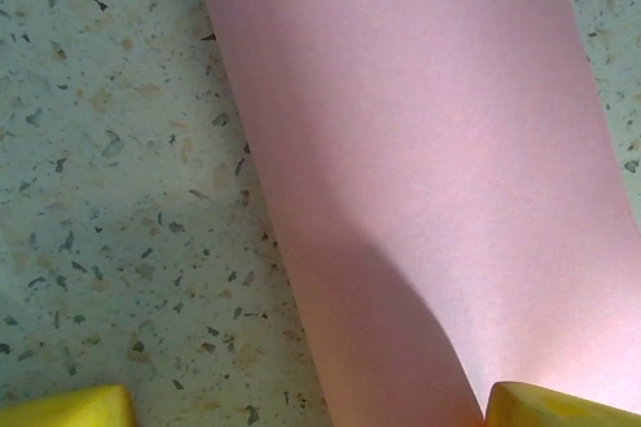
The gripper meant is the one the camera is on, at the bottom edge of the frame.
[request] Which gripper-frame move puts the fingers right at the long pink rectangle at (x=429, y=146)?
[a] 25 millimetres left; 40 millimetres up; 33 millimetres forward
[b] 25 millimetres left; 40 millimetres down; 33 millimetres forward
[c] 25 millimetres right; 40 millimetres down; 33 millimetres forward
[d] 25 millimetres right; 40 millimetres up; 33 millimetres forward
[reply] d
